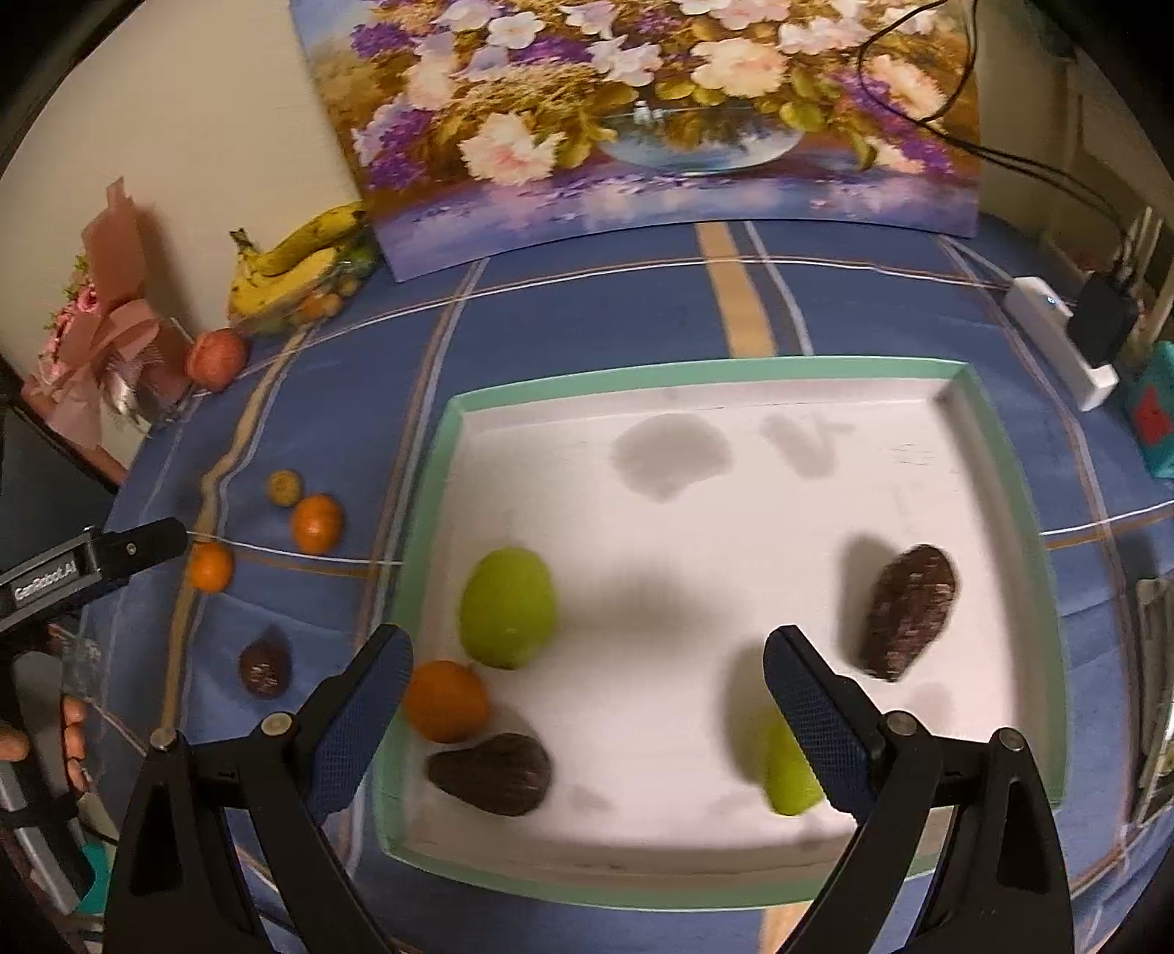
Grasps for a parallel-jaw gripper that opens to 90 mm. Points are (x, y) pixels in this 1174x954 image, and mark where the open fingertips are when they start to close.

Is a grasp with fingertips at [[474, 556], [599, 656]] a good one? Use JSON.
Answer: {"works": true}

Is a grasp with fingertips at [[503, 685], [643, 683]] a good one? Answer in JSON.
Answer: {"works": false, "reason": "finger_hits_object"}

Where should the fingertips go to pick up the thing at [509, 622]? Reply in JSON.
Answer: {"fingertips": [[504, 528], [542, 718]]}

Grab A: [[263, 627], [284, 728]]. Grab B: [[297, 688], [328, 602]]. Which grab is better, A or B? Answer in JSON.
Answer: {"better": "A", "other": "slips"}

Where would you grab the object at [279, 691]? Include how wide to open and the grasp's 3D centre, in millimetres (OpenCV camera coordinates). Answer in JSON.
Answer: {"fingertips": [[269, 717], [280, 629]], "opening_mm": 55, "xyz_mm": [-184, 100, 206]}

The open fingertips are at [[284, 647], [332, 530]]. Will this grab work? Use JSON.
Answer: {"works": false, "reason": "finger_hits_object"}

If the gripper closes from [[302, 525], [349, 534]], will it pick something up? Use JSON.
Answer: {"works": true}

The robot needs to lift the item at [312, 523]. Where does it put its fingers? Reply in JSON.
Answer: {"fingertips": [[302, 569], [347, 492]]}

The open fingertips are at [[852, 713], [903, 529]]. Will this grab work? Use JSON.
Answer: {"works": true}

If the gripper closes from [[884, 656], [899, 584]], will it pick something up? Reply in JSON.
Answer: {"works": false, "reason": "too_narrow"}

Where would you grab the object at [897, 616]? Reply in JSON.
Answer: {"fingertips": [[842, 596], [946, 644]]}

